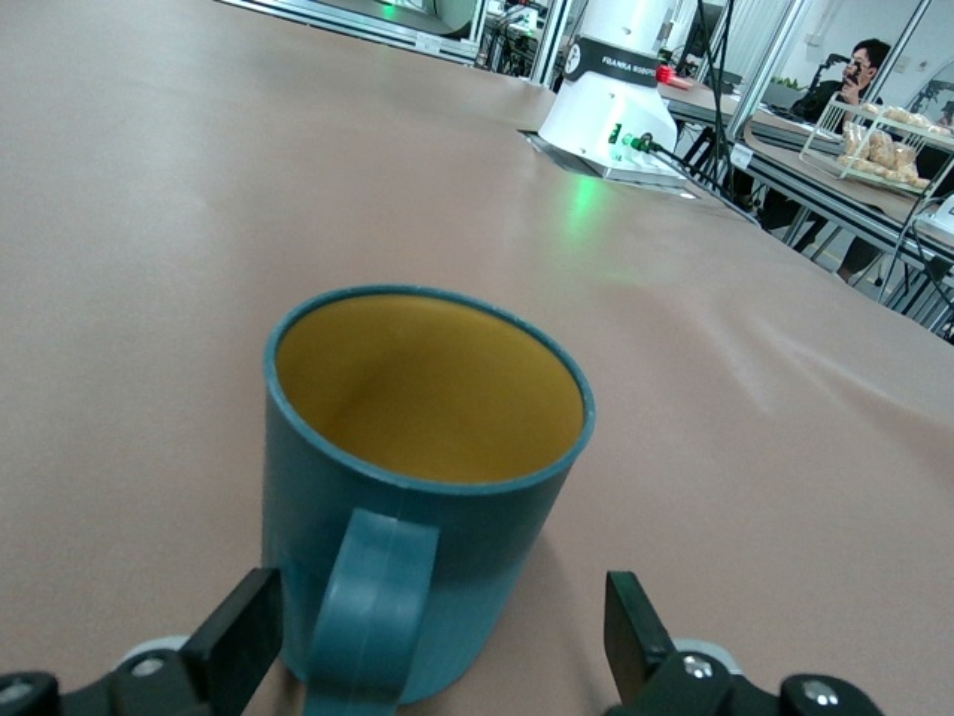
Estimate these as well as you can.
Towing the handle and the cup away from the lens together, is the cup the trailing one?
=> No
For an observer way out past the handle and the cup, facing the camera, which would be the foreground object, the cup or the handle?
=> The cup
